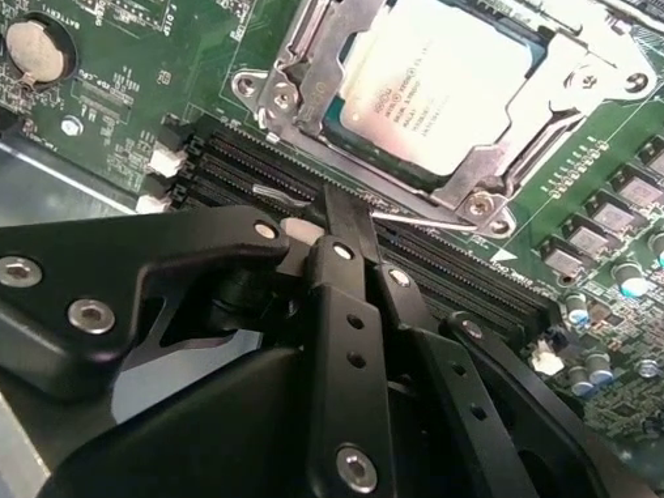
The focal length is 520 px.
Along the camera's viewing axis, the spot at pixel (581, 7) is 5.2 inches out.
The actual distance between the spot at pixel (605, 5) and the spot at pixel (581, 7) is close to 0.2 inches.
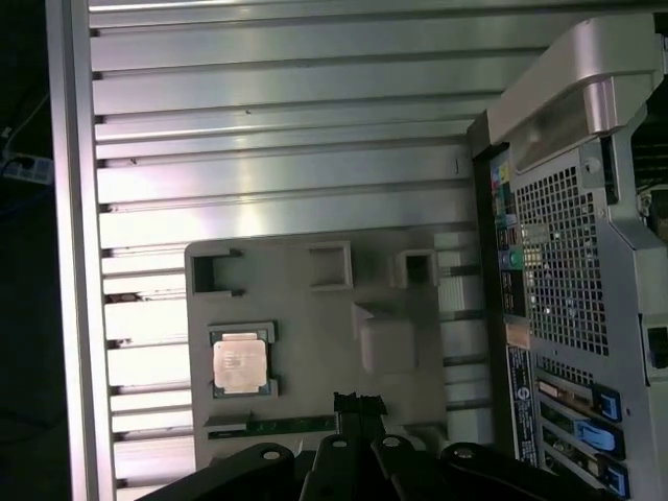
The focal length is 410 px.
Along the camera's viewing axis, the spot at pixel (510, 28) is 14.9 inches out.
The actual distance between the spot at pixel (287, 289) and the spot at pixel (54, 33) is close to 12.1 inches.
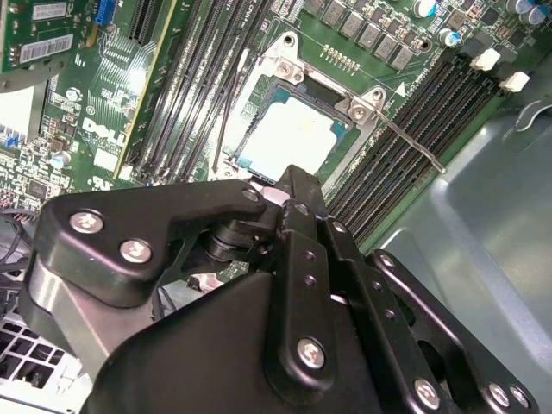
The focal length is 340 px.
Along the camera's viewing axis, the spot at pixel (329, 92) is 7.4 inches out.
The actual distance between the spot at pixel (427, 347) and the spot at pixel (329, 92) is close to 5.4 inches.
